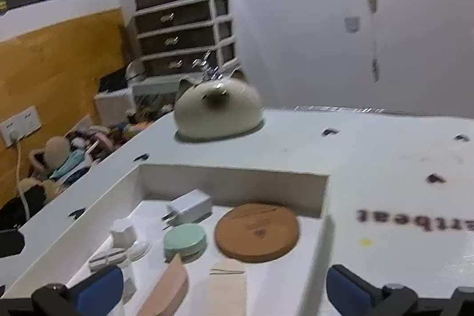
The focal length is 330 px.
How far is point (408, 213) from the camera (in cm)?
36.1
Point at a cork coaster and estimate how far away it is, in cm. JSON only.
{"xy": [253, 233], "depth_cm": 36.3}
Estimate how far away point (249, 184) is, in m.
0.41
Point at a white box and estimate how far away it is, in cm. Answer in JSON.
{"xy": [285, 289], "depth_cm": 30.1}
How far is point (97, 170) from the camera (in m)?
0.60
